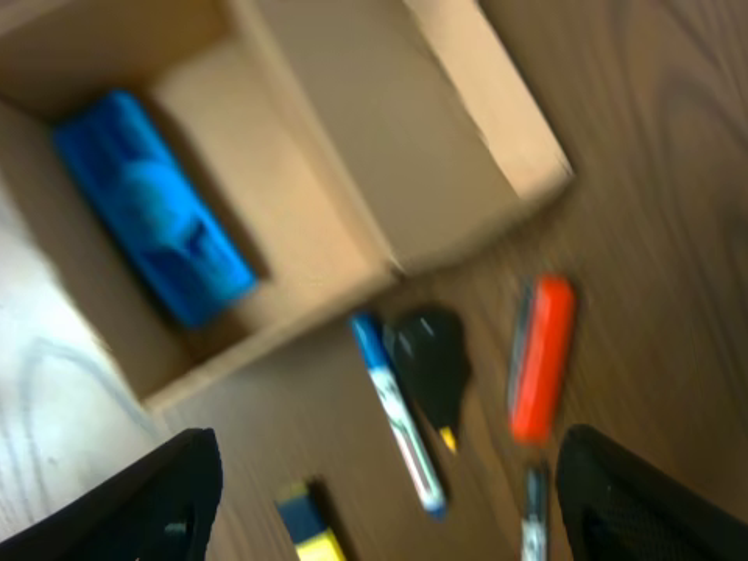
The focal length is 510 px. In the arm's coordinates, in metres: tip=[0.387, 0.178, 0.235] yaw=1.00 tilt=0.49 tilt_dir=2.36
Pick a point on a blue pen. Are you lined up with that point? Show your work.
Blue pen: at (366, 335)
Where the gripper would land: (348, 347)
Offset right in the picture: about 0.011 m
Offset up in the picture: about 0.008 m
Picture right, in the arm's axes = (cos(yaw), sin(yaw)) = (cos(1.00), sin(1.00)) = (0.540, 0.841)
Picture up, in the arm's axes = (-sin(yaw), cos(yaw)) = (-0.841, 0.540)
Move = offset right * picture right + offset up * picture up = 0.011 * (0.540, 0.841) + 0.008 * (-0.841, 0.540) = (-0.001, 0.014) m
Target = tip + move = (0.387, 0.178) + (-0.001, 0.014) = (0.386, 0.192) m
Distance to move = sqrt((-0.001)^2 + 0.014^2) = 0.014 m
Lined up (within 0.02 m)? 0.014 < 0.02, so yes
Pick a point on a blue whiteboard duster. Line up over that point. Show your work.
Blue whiteboard duster: at (125, 169)
Where the gripper would land: (348, 347)
Offset right in the picture: about -0.136 m
Offset up in the picture: about 0.110 m
Picture right, in the arm's axes = (cos(yaw), sin(yaw)) = (cos(1.00), sin(1.00)) = (0.540, 0.841)
Picture up, in the arm's axes = (-sin(yaw), cos(yaw)) = (-0.841, 0.540)
Move = offset right * picture right + offset up * picture up = -0.136 * (0.540, 0.841) + 0.110 * (-0.841, 0.540) = (-0.166, -0.055) m
Target = tip + move = (0.387, 0.178) + (-0.166, -0.055) = (0.221, 0.123) m
Distance to move = sqrt((-0.166)^2 + (-0.055)^2) = 0.175 m
Already lined up (within 0.02 m)? 0.175 >= 0.02, so no
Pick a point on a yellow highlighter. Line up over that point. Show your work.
Yellow highlighter: at (312, 535)
Where the gripper would land: (348, 347)
Offset right in the picture: about -0.023 m
Offset up in the picture: about -0.117 m
Picture right, in the arm's axes = (cos(yaw), sin(yaw)) = (cos(1.00), sin(1.00)) = (0.540, 0.841)
Picture up, in the arm's axes = (-sin(yaw), cos(yaw)) = (-0.841, 0.540)
Move = offset right * picture right + offset up * picture up = -0.023 * (0.540, 0.841) + (-0.117) * (-0.841, 0.540) = (0.086, -0.083) m
Target = tip + move = (0.387, 0.178) + (0.086, -0.083) = (0.473, 0.095) m
Distance to move = sqrt(0.086^2 + (-0.083)^2) = 0.120 m
Already lined up (within 0.02 m)? 0.120 >= 0.02, so no
